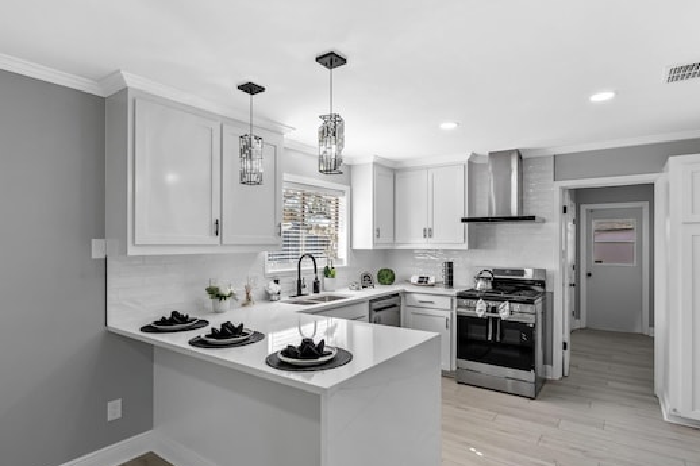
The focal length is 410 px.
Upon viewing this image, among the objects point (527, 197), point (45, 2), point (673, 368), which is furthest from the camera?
point (527, 197)

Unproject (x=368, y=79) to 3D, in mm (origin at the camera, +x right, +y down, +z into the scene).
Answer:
(114, -926, 2447)

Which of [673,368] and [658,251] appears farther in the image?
[658,251]

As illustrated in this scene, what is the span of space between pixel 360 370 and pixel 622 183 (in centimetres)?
360

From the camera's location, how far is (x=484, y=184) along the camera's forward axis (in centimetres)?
467

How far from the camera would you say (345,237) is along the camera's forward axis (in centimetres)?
483

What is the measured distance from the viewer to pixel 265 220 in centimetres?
331

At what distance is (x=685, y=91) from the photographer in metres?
2.53

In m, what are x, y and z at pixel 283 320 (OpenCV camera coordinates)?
(-0.46, 0.61, 2.87)

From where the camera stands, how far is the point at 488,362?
396cm

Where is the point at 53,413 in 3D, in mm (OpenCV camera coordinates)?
(-1715, 1051, 2452)

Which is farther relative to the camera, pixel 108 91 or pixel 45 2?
pixel 108 91

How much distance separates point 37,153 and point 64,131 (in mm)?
198

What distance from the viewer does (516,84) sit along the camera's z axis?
8.22 feet

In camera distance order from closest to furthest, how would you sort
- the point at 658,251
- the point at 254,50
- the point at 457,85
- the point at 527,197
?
the point at 254,50, the point at 457,85, the point at 658,251, the point at 527,197

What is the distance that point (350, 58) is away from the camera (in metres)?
2.17

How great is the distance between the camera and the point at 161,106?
262 cm

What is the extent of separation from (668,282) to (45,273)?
4.32 m

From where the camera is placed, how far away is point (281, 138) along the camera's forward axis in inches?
136

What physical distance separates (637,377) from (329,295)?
11.3 feet

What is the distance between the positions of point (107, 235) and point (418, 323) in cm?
310

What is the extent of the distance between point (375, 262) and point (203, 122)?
9.76 ft

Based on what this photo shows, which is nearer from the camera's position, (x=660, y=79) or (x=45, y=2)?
(x=45, y=2)
